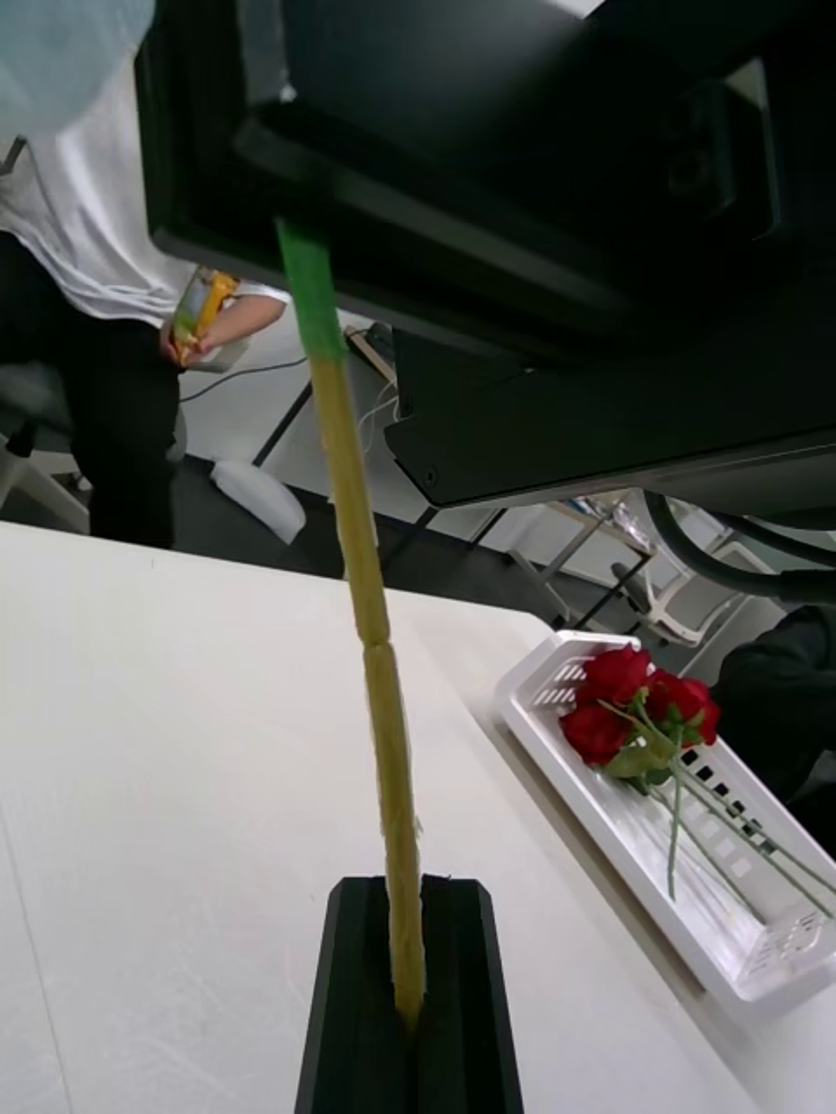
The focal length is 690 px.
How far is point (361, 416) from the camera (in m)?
2.631
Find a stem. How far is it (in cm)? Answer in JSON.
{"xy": [692, 784], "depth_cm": 82.6}
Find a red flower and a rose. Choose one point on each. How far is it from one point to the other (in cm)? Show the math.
Red flower: at (593, 733), depth ≈ 75.7 cm
Rose: at (622, 674), depth ≈ 75.7 cm
Offset in the image plane ≈ 7.4 cm
Depth offset = 75.7 - 75.7 = 0.0 cm
Distance = √(offset in the image plane² + depth offset²) = √(7.4² + 0.0²) = 7.4 cm
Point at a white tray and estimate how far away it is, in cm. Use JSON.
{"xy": [793, 949], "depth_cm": 62.4}
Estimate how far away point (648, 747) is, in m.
0.746
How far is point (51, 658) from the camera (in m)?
0.414
